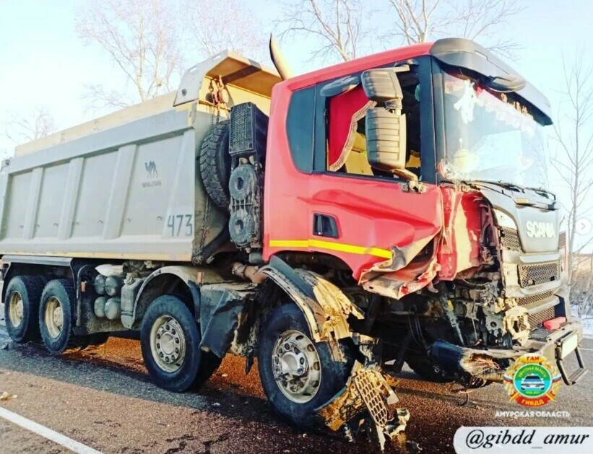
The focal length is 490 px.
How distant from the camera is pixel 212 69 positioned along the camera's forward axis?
205 inches

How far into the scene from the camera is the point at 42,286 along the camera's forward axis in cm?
769

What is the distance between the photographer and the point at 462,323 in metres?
3.46

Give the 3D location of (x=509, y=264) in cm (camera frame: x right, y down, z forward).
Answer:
(146, 26, 336)

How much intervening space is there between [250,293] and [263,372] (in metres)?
0.69

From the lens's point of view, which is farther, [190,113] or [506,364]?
[190,113]

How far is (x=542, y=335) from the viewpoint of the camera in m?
3.56

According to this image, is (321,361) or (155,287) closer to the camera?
(321,361)

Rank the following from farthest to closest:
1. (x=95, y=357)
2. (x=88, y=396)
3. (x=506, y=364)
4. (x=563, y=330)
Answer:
(x=95, y=357)
(x=88, y=396)
(x=563, y=330)
(x=506, y=364)

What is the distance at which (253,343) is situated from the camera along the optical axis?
434 centimetres

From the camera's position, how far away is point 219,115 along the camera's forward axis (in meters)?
5.35

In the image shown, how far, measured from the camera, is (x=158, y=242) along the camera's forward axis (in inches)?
218

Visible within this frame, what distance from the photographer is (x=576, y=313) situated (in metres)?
11.6

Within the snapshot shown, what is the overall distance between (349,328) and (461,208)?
129 cm

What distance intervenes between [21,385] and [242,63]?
13.7 feet

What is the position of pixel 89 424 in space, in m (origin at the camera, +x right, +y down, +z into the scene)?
(-1.70, 1.63, 4.03)

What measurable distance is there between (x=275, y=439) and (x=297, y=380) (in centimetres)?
47

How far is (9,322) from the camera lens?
7941mm

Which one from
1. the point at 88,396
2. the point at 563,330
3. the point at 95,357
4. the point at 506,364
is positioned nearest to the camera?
the point at 506,364

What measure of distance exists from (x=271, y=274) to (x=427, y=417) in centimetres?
181

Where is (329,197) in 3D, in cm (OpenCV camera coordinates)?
(26, -24, 393)

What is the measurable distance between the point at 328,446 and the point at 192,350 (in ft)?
5.87

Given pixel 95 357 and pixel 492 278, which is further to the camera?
pixel 95 357
